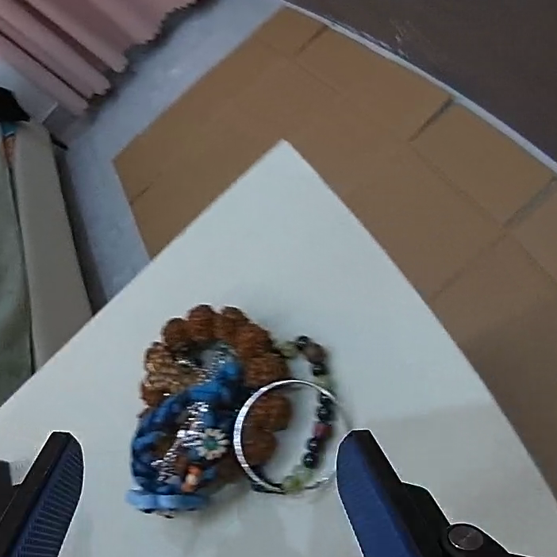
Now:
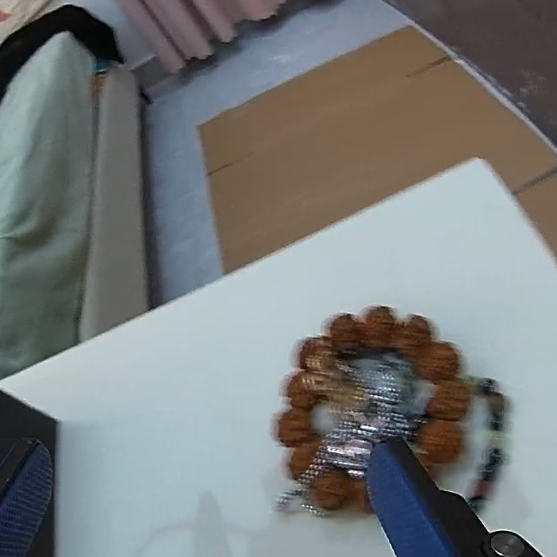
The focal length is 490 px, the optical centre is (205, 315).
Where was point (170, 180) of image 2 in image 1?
[98, 218]
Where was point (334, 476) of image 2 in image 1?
[186, 457]
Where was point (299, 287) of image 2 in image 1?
[155, 302]
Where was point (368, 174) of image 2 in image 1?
hidden
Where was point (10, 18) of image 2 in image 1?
out of view
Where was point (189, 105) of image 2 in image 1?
[101, 141]
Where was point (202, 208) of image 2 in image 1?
[132, 236]
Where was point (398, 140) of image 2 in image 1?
[294, 122]
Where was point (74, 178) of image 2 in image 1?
[2, 244]
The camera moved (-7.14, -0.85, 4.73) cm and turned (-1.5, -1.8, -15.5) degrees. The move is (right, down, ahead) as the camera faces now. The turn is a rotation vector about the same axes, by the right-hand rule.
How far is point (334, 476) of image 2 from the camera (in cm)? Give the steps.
Match in image 1: (186, 457)
Lens distortion: too large to triangulate
Depth by eye ≈ 18.7 cm
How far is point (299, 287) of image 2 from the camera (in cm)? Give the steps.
Match in image 1: (155, 302)
Lens distortion: small
Corrected for the turn = (155, 302) rotated by (1.5, 1.8, 15.5) degrees = (177, 279)
Shift in x = 177 − 299 = -122 px
Pixels from centre = 177 − 205 = -28 px
Depth = (focal length × move right − pixels from centre × move ahead) / shift = (490 × (-7.14) − (-28) × 4.73) / (-122) = (-3498.6 − (-132.44)) / (-122) = -3366.16 / (-122) = 27.6 cm
